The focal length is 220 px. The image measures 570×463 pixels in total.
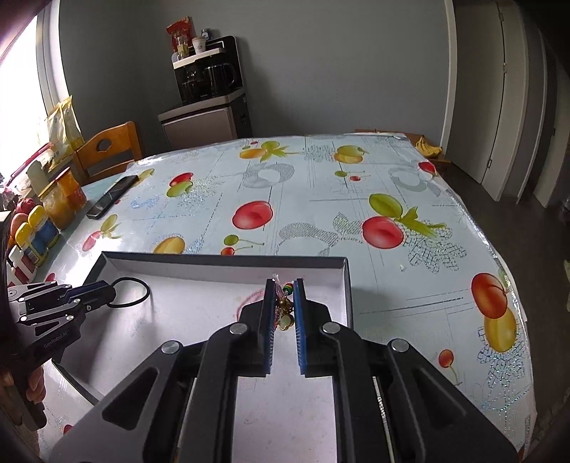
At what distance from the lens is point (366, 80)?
0.962m

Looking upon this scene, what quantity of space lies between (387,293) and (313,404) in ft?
0.393

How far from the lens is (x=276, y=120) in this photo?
1205 mm

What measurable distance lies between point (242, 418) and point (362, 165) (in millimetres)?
395

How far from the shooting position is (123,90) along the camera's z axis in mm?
851

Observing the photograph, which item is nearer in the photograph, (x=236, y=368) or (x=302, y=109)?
(x=236, y=368)

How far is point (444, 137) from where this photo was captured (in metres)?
1.090

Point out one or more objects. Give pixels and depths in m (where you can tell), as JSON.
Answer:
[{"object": "wooden chair", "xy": [107, 153], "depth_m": 0.591}, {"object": "pink cord bracelet", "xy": [285, 303]}]

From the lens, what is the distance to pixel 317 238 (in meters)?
0.247

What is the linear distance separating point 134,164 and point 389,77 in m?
1.336

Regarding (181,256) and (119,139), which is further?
(119,139)

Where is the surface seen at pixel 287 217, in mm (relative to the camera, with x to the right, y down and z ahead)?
(6, -20, 279)

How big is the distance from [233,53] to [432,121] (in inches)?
50.69

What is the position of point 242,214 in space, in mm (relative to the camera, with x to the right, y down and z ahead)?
(-55, -26, 294)

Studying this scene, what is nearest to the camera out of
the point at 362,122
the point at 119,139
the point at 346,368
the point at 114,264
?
the point at 346,368

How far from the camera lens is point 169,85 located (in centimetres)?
102.0

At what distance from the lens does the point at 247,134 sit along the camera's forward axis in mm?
1173

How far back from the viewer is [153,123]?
47.47 inches
